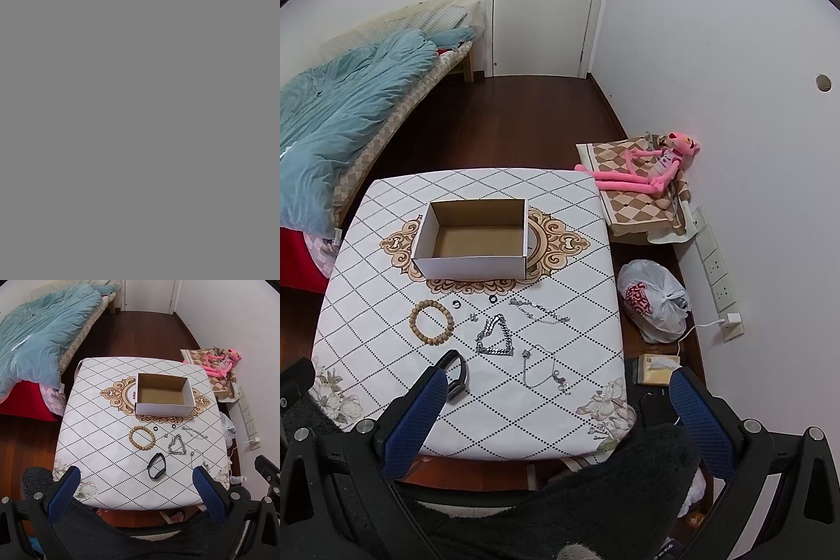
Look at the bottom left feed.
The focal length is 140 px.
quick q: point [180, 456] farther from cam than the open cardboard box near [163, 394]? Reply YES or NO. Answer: NO
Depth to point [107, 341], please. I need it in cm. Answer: Point [107, 341] sits about 135 centimetres away.
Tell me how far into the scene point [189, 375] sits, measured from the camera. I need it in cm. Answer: Roughly 55 centimetres from the viewpoint.
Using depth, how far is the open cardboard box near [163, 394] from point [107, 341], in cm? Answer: Looks like 126 centimetres.
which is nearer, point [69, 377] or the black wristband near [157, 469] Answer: The closer one is the black wristband near [157, 469].
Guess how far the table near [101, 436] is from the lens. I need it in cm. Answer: 40 centimetres, roughly.
